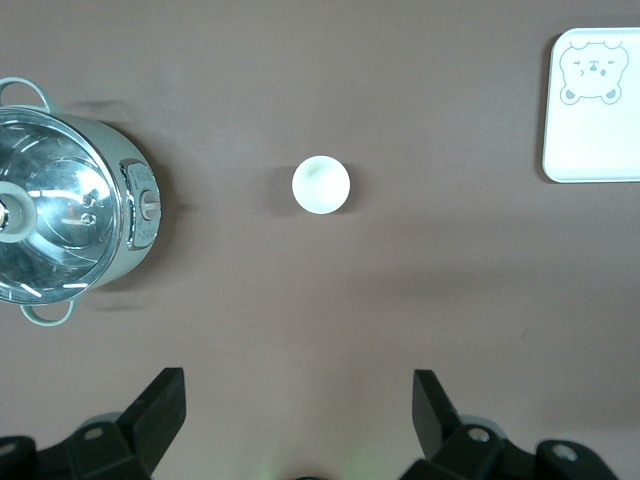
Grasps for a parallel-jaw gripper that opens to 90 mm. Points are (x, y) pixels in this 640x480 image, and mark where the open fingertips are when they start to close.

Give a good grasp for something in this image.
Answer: [[293, 200], [348, 168]]

